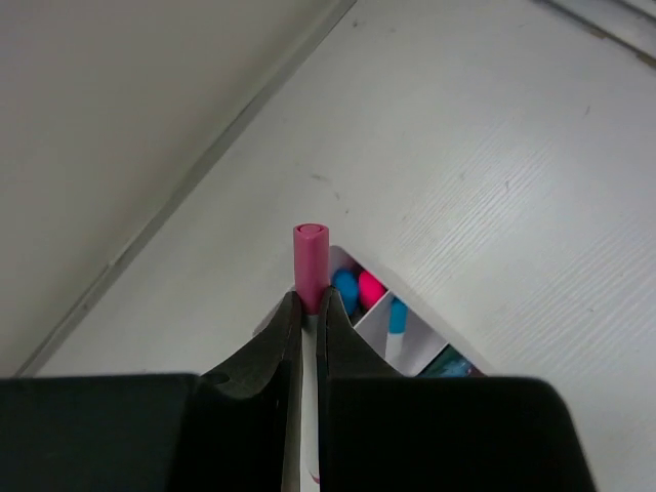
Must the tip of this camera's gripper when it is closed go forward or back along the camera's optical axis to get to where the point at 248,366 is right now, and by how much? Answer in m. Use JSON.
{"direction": "back", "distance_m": 0.067}

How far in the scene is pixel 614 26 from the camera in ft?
1.144

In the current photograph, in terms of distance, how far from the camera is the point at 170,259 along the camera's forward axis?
0.493 m

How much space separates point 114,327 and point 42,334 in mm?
118

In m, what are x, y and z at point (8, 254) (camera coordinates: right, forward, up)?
(-0.333, 0.415, -0.006)

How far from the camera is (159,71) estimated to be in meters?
0.380

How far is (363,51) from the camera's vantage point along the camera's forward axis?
17.15 inches

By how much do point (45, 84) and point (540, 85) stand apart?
0.424m

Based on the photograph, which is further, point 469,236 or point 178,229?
point 178,229

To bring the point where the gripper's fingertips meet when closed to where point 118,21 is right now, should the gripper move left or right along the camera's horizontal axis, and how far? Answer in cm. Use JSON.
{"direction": "left", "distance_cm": 16.7}

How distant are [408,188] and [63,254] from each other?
0.397 meters

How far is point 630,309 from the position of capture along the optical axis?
1.035 feet

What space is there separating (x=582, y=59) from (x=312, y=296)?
36.8 cm

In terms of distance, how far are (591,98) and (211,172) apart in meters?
0.398

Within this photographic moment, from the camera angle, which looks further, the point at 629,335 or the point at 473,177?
the point at 473,177

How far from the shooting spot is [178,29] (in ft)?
1.189

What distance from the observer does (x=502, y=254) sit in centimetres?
35.6

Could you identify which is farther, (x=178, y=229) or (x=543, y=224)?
(x=178, y=229)

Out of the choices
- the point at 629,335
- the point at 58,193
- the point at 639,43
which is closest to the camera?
the point at 629,335

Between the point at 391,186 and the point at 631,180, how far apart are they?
0.201 meters

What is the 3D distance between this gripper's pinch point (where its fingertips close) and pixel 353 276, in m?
0.158

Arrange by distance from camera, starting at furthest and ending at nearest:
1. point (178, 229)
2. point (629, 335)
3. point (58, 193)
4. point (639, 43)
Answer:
1. point (178, 229)
2. point (58, 193)
3. point (639, 43)
4. point (629, 335)

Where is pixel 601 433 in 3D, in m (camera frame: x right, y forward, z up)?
(0.211, 0.311, -0.143)

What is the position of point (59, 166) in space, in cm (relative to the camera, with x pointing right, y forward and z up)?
(-25.8, 38.2, 7.9)

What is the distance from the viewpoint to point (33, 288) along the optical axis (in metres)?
0.471

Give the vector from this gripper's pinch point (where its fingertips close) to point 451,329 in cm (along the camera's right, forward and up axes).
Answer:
(11.4, 21.2, -5.3)

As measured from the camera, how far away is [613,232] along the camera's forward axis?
327 mm
